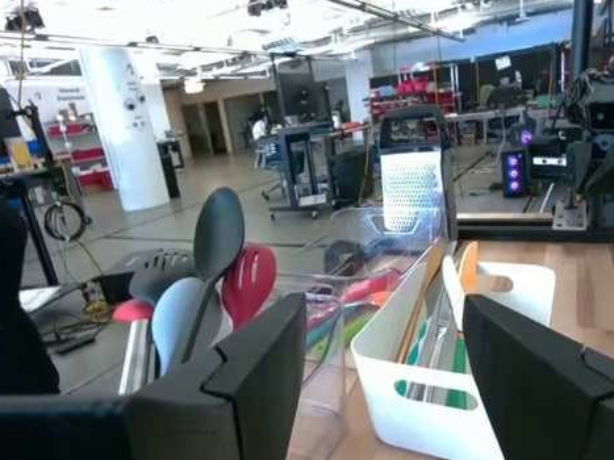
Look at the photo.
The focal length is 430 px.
What's the distance to the surface at (x=112, y=26) from the camera position?
a: 9.5 ft
b: 26.6 ft
c: 13.4 ft
d: 18.9 ft
c
Which is closer to where the photo was taken from, the surface at (x=475, y=80) or the surface at (x=197, y=129)?
a: the surface at (x=197, y=129)
b: the surface at (x=475, y=80)
b
How far into the scene is the surface at (x=280, y=304), counting from the camera?
a: 0.5 ft
b: 0.3 ft
c: 0.7 ft
b
I'm checking: the surface at (x=303, y=138) further than 8 ft from the camera?
a: No
b: Yes
b
What's the distance from my viewpoint to the surface at (x=339, y=439)?
a: 2.0 ft
b: 1.0 ft
b
Could you check if the surface at (x=316, y=431) is closer to the camera than 0.7 ft?
a: No
b: Yes
a
